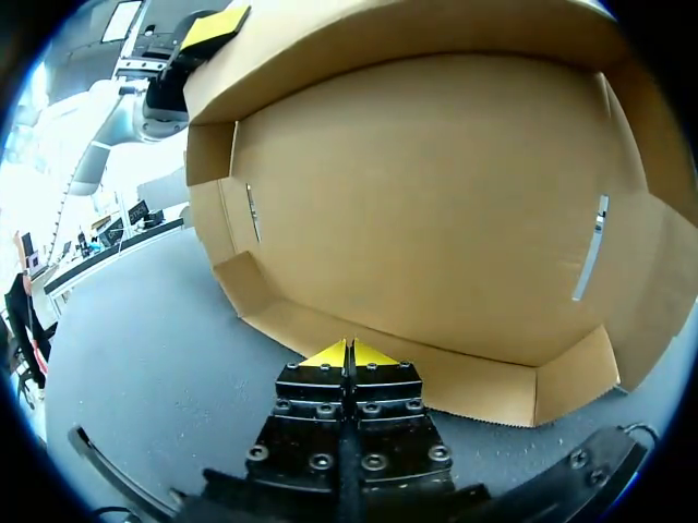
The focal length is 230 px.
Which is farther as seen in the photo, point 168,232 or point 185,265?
point 168,232

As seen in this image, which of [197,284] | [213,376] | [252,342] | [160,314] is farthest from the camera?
[197,284]

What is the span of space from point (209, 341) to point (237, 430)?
7.3 cm

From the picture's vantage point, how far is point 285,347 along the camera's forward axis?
0.404 feet

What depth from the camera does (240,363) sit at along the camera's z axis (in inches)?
4.29

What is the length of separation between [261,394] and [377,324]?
7.6 cm

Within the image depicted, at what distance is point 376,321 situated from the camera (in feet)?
0.429

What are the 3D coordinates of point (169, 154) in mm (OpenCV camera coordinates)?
(-2390, -1420, 2059)

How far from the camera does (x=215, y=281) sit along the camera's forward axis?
21.0 centimetres

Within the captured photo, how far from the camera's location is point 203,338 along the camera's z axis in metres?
0.127

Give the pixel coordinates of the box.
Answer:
(436, 218)

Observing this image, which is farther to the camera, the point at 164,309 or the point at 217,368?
the point at 164,309

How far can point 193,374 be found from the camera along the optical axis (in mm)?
96

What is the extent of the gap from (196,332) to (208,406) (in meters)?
0.071

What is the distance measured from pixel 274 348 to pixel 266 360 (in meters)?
0.011

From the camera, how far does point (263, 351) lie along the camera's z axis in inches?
4.71

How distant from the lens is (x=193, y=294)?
0.607 ft

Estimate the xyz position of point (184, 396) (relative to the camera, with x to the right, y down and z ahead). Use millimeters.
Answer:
(-87, 70, 81)
